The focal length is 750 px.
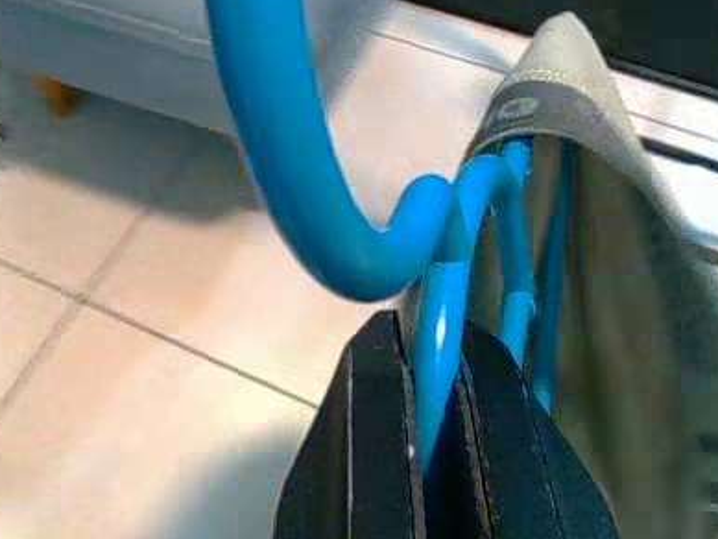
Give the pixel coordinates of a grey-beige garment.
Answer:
[650,412]

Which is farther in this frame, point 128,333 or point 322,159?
point 128,333

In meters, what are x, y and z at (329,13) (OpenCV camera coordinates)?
(-0.026, -0.224, 0.641)

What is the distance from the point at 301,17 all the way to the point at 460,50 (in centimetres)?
107.6

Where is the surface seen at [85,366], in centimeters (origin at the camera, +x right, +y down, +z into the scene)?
(-30.6, 10.7, 84.1)

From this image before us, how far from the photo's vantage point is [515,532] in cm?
6.8

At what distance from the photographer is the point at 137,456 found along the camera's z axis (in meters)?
0.795

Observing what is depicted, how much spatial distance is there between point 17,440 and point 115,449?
107mm

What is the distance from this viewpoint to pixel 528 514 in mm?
69

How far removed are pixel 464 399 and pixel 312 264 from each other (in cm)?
2.4

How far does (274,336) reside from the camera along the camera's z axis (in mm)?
857

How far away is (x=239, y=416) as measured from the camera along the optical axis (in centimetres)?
81.4

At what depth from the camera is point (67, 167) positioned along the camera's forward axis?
970 millimetres

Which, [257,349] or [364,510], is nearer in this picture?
[364,510]

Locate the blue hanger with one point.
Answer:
[263, 78]

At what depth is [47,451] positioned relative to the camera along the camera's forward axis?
798mm

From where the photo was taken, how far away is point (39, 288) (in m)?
0.885

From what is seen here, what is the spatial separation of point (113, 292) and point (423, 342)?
856mm

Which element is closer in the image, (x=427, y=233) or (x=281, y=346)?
(x=427, y=233)
